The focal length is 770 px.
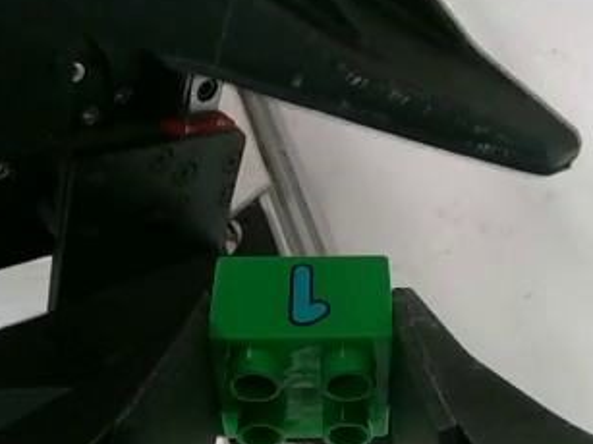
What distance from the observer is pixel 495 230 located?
0.493 metres

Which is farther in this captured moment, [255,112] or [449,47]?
[255,112]

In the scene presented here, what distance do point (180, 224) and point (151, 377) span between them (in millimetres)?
99

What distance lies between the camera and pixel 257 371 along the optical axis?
125 millimetres

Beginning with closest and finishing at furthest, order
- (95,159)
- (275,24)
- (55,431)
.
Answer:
(55,431) → (275,24) → (95,159)

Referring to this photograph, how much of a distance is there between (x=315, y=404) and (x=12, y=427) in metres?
0.061

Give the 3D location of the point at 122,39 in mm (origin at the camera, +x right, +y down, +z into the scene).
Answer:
(-27, -29, 120)

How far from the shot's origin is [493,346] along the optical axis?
0.478 meters

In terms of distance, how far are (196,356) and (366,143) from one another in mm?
475

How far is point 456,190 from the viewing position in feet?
1.701

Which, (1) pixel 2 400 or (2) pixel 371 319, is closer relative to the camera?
(2) pixel 371 319

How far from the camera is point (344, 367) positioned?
4.95 inches

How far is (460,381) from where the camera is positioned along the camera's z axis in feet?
0.312

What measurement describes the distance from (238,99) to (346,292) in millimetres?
570

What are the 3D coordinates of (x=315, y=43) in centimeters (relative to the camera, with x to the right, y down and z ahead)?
(0.3, -2.8, 12.0)

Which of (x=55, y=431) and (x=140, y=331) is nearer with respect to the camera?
(x=55, y=431)

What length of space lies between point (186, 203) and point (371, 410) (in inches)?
3.13

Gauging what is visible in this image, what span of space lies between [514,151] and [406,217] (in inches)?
16.45

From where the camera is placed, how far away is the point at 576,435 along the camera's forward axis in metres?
0.077

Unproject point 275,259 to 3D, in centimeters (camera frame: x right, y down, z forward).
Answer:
(-0.4, 0.7, 14.0)

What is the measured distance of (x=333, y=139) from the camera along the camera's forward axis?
605 millimetres

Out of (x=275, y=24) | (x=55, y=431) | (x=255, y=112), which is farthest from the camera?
(x=255, y=112)

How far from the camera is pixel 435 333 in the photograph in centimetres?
11.6
